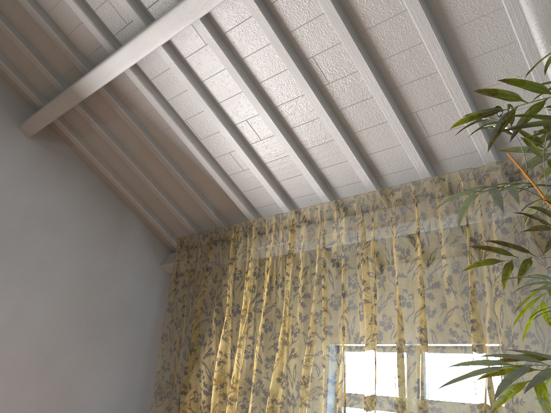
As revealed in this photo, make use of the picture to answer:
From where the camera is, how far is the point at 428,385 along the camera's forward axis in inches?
406

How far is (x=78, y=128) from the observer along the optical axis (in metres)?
4.58

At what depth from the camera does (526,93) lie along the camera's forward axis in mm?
2692

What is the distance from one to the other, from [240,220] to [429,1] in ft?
8.68

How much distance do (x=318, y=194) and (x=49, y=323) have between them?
2.73 m

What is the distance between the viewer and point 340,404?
33.9ft

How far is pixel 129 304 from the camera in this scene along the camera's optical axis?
16.4 ft

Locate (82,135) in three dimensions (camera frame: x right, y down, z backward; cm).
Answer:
(-188, -69, -464)

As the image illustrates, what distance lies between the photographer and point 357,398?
37.0 ft

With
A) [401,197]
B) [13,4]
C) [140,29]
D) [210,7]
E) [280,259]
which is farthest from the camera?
[280,259]

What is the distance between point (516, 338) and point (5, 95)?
27.8 feet

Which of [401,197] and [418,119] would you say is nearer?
[418,119]

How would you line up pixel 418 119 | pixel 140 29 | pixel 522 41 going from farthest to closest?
pixel 140 29
pixel 418 119
pixel 522 41

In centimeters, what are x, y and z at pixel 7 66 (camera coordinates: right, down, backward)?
(-238, -125, -424)

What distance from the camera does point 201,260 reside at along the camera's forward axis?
15230 millimetres

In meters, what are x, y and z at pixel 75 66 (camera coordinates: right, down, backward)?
(-1.68, -1.17, -3.99)

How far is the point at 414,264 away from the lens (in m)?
10.9

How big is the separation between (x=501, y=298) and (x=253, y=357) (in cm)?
699

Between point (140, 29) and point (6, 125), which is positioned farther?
point (6, 125)

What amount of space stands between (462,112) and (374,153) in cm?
71

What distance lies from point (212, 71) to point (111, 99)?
1.06 meters

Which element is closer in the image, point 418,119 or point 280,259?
point 418,119

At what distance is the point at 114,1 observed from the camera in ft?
11.0
